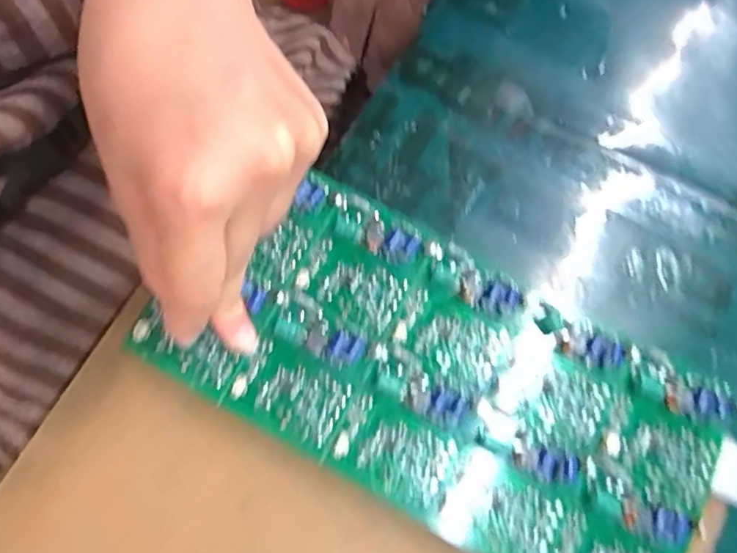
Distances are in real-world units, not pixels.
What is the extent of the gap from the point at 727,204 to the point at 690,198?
17mm

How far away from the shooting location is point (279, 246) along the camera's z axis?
0.24 m

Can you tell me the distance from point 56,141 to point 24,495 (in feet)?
0.53

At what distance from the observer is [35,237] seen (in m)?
0.25

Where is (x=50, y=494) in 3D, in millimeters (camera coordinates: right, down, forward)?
(-126, 86, 199)

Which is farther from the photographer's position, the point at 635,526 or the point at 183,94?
the point at 635,526

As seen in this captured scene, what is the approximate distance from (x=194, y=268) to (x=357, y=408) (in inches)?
3.60

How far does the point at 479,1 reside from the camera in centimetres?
31.1

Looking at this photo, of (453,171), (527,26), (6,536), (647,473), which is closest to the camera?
(6,536)

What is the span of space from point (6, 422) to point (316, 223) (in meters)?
0.21

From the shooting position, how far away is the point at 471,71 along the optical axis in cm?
29.8

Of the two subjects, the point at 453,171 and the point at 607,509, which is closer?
the point at 607,509

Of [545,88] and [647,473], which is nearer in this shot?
[647,473]

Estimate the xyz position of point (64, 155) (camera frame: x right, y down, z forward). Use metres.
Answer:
(-0.150, -0.059, 0.259)

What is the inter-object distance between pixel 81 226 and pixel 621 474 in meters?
0.27

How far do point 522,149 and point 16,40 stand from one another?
0.745ft

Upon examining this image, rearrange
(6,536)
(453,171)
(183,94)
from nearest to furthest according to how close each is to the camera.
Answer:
(183,94) < (6,536) < (453,171)

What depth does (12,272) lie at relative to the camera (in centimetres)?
24.4

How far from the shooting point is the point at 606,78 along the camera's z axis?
0.31m

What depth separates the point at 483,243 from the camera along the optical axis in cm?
26.6

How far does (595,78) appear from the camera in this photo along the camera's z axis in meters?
0.31

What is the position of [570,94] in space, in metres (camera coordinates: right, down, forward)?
(0.101, -0.092, 0.306)

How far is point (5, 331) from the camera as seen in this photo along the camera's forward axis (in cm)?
23.9
